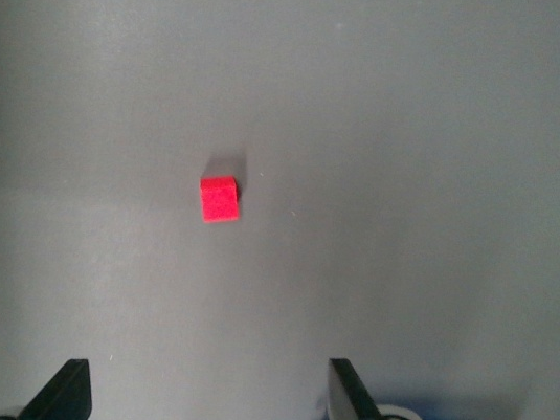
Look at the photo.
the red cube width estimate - 3.4 centimetres
